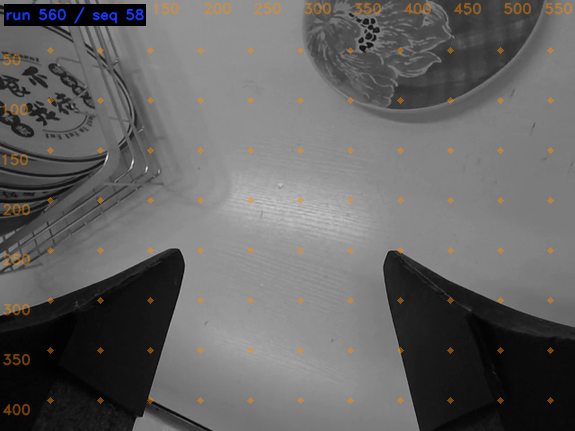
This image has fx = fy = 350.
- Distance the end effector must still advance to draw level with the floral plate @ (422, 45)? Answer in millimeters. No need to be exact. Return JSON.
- {"estimate_mm": 247}
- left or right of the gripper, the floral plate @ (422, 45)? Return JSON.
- {"estimate": "right"}
